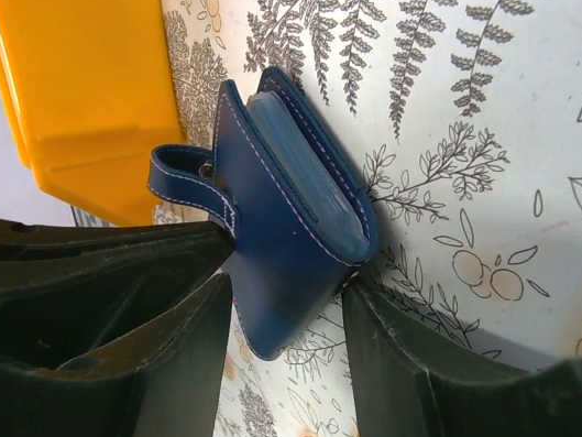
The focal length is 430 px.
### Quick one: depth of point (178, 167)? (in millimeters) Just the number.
181

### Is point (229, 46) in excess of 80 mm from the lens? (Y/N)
Y

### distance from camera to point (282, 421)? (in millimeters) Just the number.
233

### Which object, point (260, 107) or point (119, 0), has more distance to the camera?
point (119, 0)

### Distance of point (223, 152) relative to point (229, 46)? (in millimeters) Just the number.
54

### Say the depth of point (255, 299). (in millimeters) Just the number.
176

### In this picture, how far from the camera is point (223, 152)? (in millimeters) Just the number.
156

